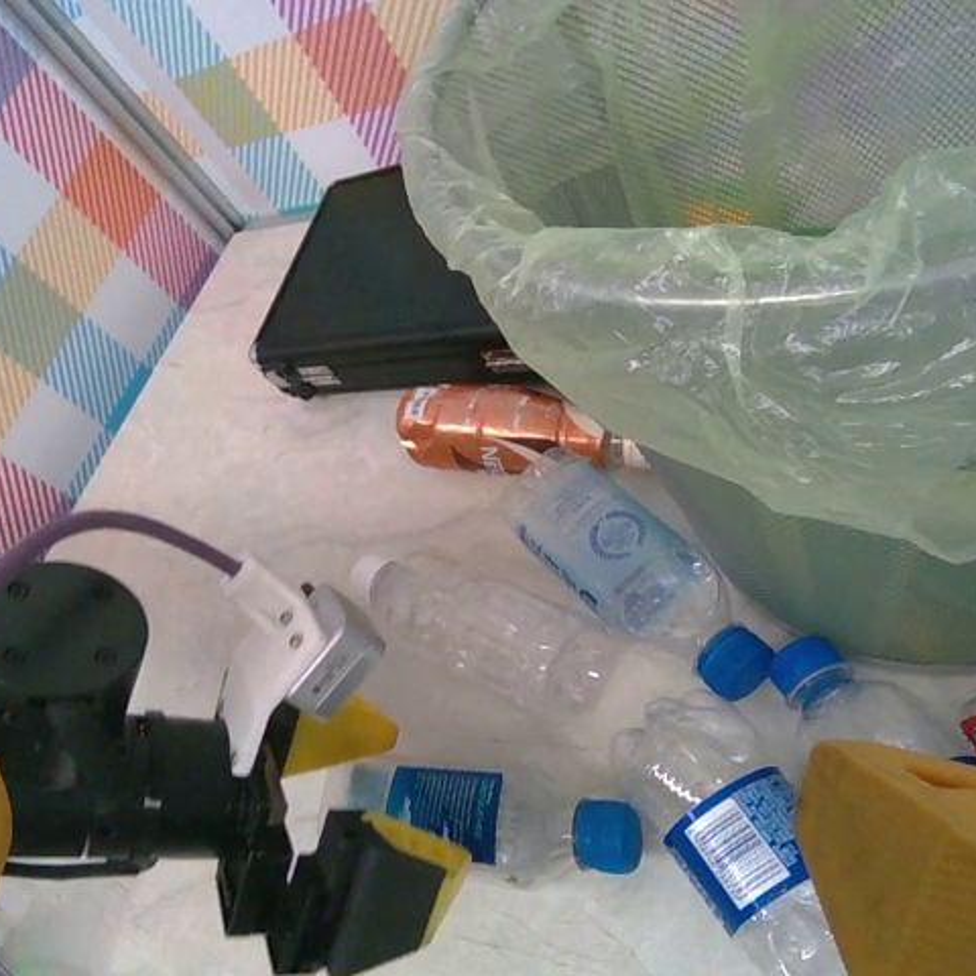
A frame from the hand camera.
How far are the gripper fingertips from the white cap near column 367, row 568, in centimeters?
The gap is 40 cm.

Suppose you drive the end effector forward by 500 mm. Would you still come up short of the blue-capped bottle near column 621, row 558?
no

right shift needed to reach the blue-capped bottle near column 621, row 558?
yes

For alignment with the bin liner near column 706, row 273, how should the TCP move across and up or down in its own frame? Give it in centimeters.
Go 6 cm right and 4 cm up.

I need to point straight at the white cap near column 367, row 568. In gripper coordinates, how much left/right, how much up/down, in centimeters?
It's 2 cm left and 19 cm down.

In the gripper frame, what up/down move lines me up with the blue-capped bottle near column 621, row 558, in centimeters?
Go 13 cm down.

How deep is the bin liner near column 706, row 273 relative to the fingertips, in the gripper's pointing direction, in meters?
0.09 m in the pointing direction.

